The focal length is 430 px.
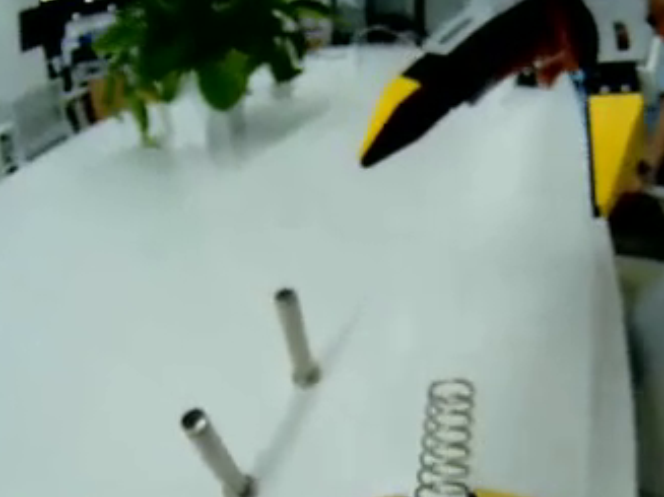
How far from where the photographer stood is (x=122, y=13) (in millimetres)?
567

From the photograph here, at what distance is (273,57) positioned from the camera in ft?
2.053

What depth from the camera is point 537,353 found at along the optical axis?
227mm

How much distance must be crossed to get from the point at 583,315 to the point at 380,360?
139 mm

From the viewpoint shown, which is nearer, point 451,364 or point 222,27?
point 451,364

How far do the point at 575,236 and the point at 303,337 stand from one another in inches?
10.03

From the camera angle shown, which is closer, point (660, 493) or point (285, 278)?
point (660, 493)

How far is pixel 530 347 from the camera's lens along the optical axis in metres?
0.231

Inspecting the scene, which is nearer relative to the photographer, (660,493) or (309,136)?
(660,493)

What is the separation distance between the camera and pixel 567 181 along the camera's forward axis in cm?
42.8

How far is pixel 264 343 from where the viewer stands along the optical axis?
0.870 ft

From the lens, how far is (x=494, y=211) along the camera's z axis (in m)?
0.376

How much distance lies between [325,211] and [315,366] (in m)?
0.192

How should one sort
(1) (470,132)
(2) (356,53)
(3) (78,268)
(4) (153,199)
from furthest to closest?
(2) (356,53) > (1) (470,132) > (4) (153,199) > (3) (78,268)

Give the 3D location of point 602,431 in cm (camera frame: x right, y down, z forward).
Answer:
(13.4, 9.3, 17.3)

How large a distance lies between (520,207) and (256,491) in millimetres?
334

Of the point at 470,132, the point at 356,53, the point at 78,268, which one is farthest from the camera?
the point at 356,53

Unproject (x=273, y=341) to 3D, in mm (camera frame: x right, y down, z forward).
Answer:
(-38, 57, 266)

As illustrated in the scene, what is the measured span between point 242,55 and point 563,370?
554mm

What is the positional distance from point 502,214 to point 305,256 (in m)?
0.182

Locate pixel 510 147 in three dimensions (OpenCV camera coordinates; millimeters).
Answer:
(231, -140, 528)

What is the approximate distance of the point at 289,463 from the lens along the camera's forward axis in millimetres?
191

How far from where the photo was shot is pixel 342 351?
0.250 m
